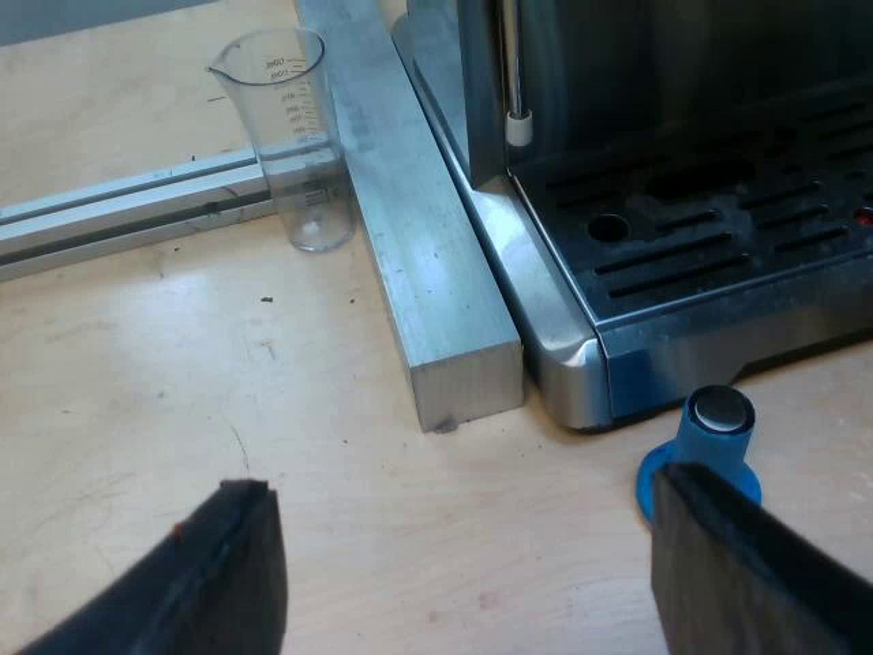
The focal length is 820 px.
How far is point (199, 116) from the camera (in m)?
0.575
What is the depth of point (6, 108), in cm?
60.4
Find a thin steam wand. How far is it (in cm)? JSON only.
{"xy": [517, 94], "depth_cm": 38.6}
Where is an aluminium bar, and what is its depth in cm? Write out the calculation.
Position in the image: (423, 246)
Edge pixels: (363, 218), (456, 191)
Apparent span = √((456 - 363)² + (218 - 191)²) = 97 px
Actual span ≈ 5.0 cm
Distance from the camera = focal length × actual span / apparent span = 820 × 5.0 / 97 = 42.3 cm
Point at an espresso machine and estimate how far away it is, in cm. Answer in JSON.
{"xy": [574, 343], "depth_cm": 35.4}
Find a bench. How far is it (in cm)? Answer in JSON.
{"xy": [272, 411], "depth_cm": 41.3}
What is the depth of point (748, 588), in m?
0.088
